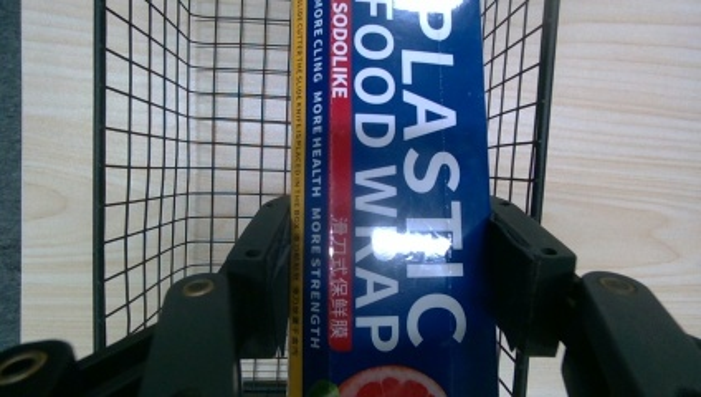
Tell me the distance from the camera to the blue plastic food wrap box near (397, 166). Report lengths in metres. Digits only.
Answer:
0.086
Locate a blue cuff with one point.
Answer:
Not in this picture.
Along the viewing direction, how far away is the spot at pixel (43, 38)? Report lengths in metres. Digits only.
Answer:
0.180
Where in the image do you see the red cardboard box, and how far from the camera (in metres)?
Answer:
Can't see any red cardboard box.
does the spot at pixel (561, 316) sit further than 0.1 m away from the lens
Answer:
No.
